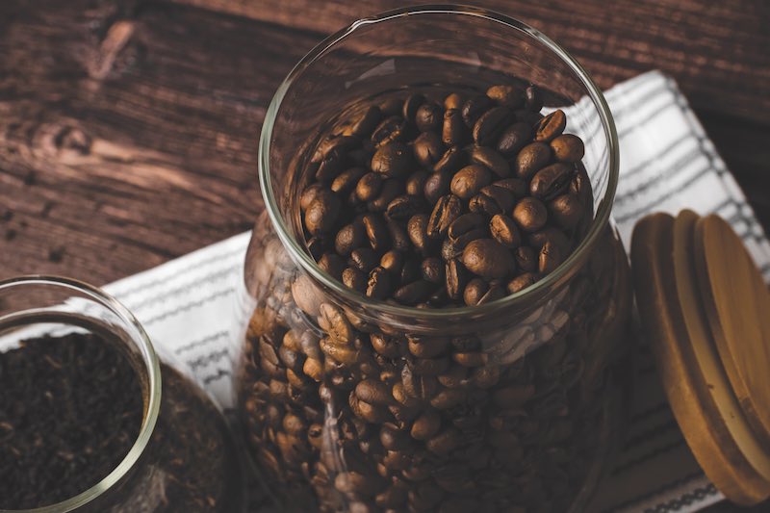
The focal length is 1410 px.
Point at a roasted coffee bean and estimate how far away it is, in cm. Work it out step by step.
Pixel: (488, 259)
Edge pixels: (463, 250), (514, 267)
Apparent span = sqrt((514 - 463)**2 + (267 - 250)**2) = 54 px
Real span ~ 1.2 cm
Distance from the camera = focal length * real span / apparent span = 1410 * 1.2 / 54 = 31.3 cm
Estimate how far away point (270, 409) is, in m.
0.381
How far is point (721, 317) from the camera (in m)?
0.410
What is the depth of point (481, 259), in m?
0.329
